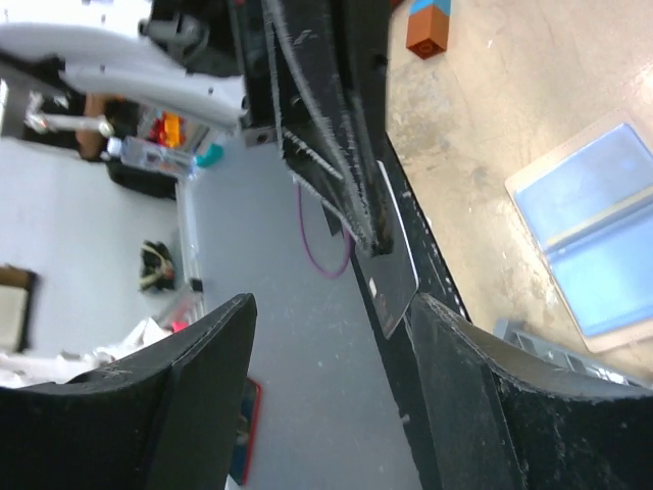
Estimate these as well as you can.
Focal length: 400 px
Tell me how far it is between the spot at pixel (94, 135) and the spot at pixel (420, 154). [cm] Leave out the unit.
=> 147.7
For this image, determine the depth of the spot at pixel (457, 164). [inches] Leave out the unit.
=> 15.9
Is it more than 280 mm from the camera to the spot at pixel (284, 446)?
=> yes
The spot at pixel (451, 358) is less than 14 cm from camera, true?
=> yes
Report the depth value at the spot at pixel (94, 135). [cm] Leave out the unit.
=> 148.4
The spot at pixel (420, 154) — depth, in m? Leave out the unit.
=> 0.440
